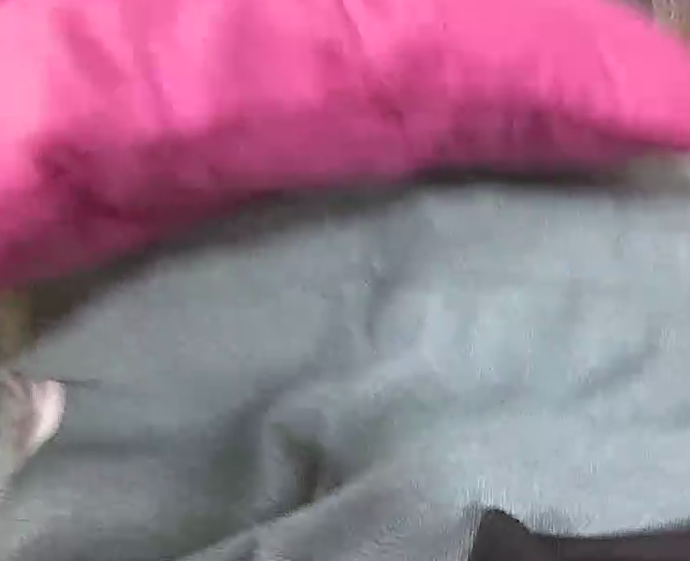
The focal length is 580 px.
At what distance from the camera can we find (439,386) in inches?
9.27

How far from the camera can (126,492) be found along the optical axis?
0.256 meters

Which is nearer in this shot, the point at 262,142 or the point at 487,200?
the point at 262,142

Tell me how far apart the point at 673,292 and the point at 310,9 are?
0.191m

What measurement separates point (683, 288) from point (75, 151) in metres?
0.249

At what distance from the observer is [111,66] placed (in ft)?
0.547

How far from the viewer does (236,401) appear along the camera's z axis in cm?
27.0

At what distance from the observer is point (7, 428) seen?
30.7 centimetres

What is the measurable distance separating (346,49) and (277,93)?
0.084ft

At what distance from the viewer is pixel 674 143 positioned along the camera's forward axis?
0.193m

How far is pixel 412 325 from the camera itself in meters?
0.247

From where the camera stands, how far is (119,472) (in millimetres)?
268

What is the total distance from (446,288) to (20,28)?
8.05 inches

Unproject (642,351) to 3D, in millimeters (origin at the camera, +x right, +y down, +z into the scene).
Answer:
(128, 26, 224)

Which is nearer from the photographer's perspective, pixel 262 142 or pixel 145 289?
pixel 262 142

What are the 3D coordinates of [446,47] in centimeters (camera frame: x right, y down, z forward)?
(3.0, -7.9, 17.9)

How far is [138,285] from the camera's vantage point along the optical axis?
281 mm

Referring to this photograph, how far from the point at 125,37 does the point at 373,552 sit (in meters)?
0.202

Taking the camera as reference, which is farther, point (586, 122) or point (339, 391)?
point (339, 391)

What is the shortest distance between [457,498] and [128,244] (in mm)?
180

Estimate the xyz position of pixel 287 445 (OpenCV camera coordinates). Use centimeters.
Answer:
(-2.7, 7.2, 24.8)

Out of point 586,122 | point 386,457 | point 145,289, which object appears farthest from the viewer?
point 145,289

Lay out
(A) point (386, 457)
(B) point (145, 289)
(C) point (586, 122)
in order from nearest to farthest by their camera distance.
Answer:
(C) point (586, 122) < (A) point (386, 457) < (B) point (145, 289)
